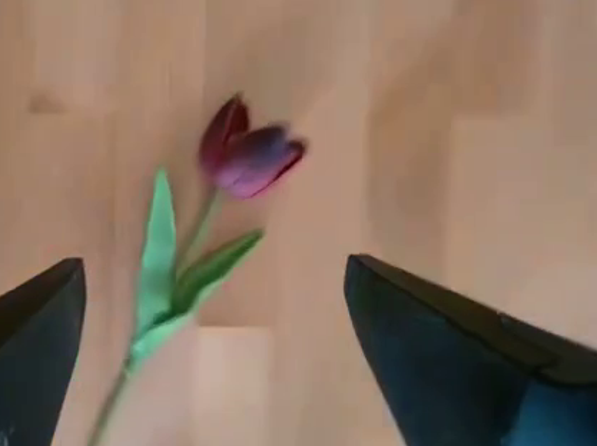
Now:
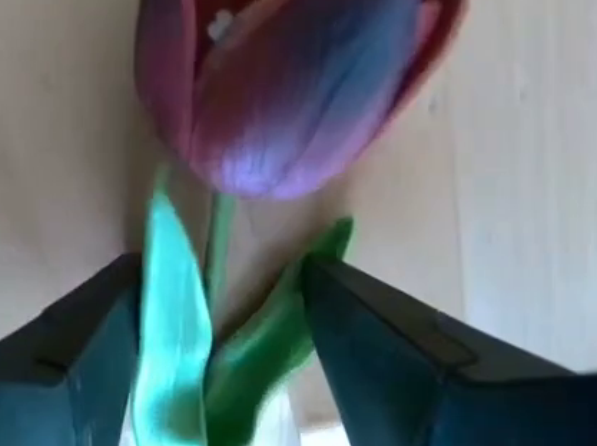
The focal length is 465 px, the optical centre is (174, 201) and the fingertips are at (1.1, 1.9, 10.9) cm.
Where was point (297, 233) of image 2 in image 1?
[242, 227]
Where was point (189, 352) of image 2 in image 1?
[171, 249]
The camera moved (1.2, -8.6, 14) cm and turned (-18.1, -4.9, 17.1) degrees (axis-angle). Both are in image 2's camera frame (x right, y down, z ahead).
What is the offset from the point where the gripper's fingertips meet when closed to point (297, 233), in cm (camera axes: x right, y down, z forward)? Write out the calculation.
In image 1: (242, 227)
Lens distortion: small
With the camera's turn undone = (242, 227) rotated by (18.1, 4.9, -17.1) degrees = (269, 50)
Disparity in y = 50 − 233 = -183 px
Pixels from centre = 50 − 201 = -151 px
Depth = (focal length × move down − pixels from centre × move ahead) ÷ disparity = (465 × (-8.6) − (-151) × 14) ÷ (-183) = (-3999 − (-2114)) ÷ (-183) = -1885 ÷ (-183) = 10.3 cm
Right of the camera = (x − centre x) × depth ÷ focal length = (297 − 174) × 10.3 ÷ 465 = 2.7 cm
Down from the camera = (y − centre y) × depth ÷ focal length = (233 − 201) × 10.3 ÷ 465 = 0.7 cm
Offset = (right, down, depth) − fingertips = (2.7, 0.7, 10.3) − (1.1, 1.9, 10.9) = (1.6, -1.2, -0.6) cm
Would the fingertips close on that exact spot? maybe
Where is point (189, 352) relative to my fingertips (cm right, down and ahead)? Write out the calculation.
In image 1: (171, 249)
Lens distortion: small
With the camera's turn undone = (171, 249) rotated by (18.1, 4.9, -17.1) degrees = (203, 95)
Disparity in y = 95 − 352 = -257 px
Pixels from centre = 95 − 201 = -106 px
Depth = (focal length × move down − pixels from centre × move ahead) ÷ disparity = (465 × (-8.6) − (-106) × 14) ÷ (-257) = (-3999 − (-1484)) ÷ (-257) = -2515 ÷ (-257) = 9.8 cm
Right of the camera = (x − centre x) × depth ÷ focal length = (189 − 174) × 9.8 ÷ 465 = 0.3 cm
Down from the camera = (y − centre y) × depth ÷ focal length = (352 − 201) × 9.8 ÷ 465 = 3.2 cm
Offset = (right, down, depth) − fingertips = (0.3, 3.2, 9.8) − (1.1, 1.9, 10.9) = (-0.8, 1.3, -1.1) cm
Would the fingertips close on that exact spot? yes
